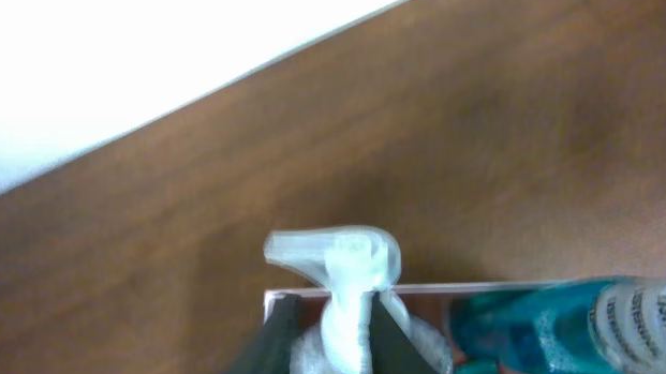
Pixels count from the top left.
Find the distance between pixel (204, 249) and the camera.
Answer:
Approx. 30.4 cm.
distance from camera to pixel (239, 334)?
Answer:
Approx. 27.4 cm.
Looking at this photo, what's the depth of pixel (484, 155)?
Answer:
Approx. 30.4 cm.
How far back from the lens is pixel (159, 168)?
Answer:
Approx. 34.1 cm.
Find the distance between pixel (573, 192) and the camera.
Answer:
Approx. 28.2 cm.
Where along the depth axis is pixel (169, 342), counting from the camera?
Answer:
Approx. 27.8 cm.
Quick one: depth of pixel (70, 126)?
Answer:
Approx. 33.0 cm.
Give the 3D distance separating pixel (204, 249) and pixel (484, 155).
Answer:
Approx. 25.8 cm.
